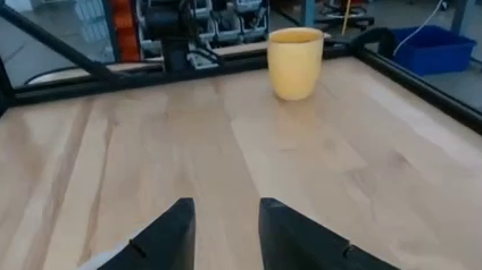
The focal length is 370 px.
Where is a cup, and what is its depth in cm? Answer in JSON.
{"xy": [294, 43], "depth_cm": 55.6}
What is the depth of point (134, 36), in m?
2.64
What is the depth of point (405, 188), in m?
0.40
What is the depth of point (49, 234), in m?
0.41
